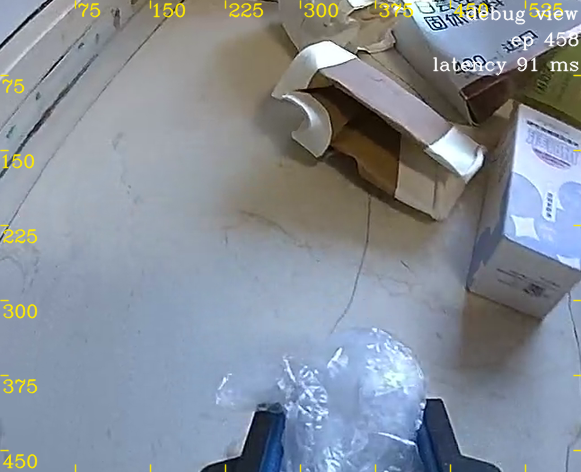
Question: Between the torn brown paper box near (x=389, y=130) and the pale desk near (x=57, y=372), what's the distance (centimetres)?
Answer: 15.4

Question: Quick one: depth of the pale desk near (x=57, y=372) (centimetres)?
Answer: 17.1

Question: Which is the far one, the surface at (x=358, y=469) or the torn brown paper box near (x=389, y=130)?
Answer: torn brown paper box near (x=389, y=130)

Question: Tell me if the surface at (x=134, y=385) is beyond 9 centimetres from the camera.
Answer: yep

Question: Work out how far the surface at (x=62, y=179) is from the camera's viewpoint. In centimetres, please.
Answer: 22.1

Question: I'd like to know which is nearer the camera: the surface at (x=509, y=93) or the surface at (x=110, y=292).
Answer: surface at (x=110, y=292)

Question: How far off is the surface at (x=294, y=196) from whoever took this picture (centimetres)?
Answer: 22.8

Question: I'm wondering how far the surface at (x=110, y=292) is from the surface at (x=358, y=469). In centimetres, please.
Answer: 12.4

